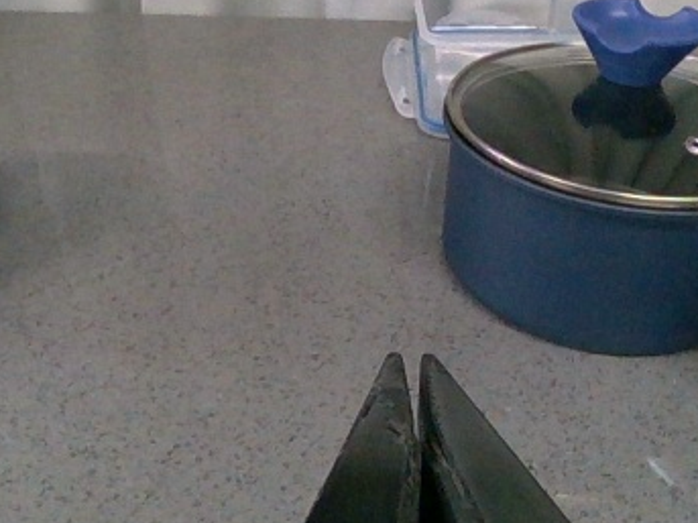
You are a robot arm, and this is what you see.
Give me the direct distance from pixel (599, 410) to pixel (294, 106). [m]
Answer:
~0.336 m
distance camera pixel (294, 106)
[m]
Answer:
~0.598 m
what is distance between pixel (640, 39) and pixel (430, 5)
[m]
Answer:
~0.395 m
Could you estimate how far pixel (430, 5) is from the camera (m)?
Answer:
~0.724 m
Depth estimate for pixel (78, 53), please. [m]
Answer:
~0.681 m
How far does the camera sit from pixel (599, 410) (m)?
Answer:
~0.355 m
